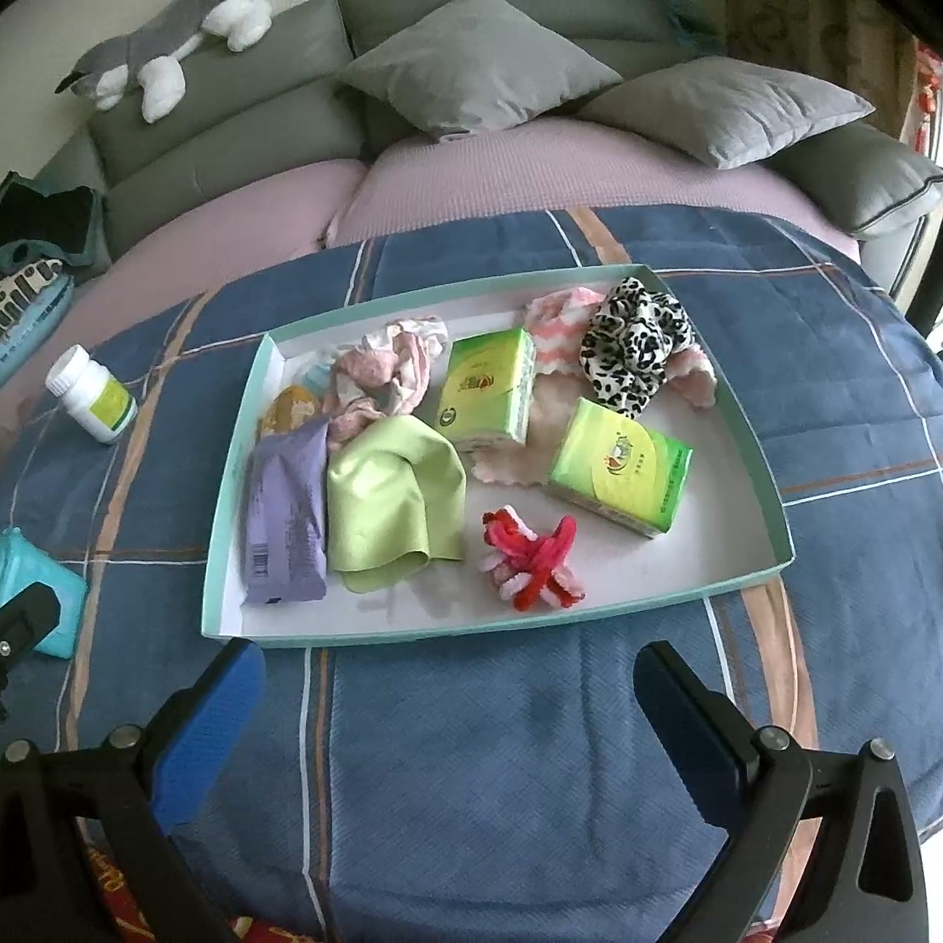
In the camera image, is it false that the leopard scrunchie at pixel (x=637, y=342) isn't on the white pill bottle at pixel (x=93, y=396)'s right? yes
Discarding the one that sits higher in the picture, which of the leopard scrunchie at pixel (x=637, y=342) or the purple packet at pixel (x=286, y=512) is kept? the purple packet
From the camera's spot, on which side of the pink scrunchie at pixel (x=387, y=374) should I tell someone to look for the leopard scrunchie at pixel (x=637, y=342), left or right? right
